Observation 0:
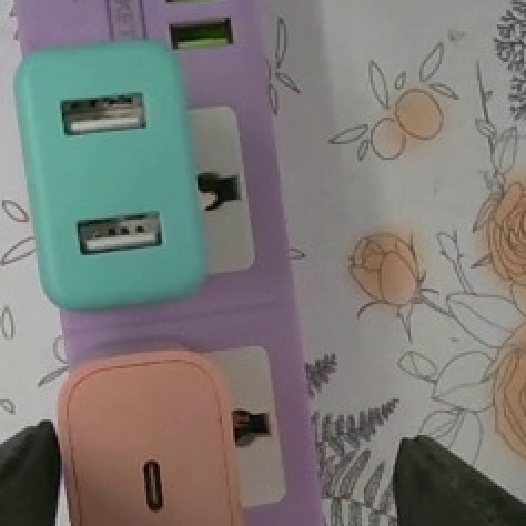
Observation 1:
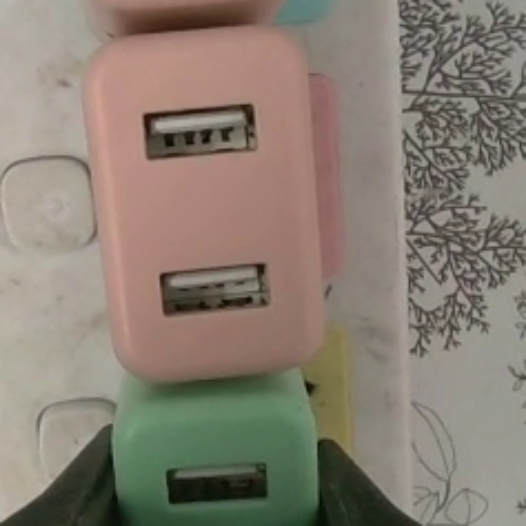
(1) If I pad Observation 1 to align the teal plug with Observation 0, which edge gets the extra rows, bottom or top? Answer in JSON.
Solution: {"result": "bottom"}
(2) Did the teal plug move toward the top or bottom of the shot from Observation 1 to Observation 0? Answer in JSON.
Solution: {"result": "top"}
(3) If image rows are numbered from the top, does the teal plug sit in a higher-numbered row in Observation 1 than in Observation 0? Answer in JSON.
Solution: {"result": "yes"}
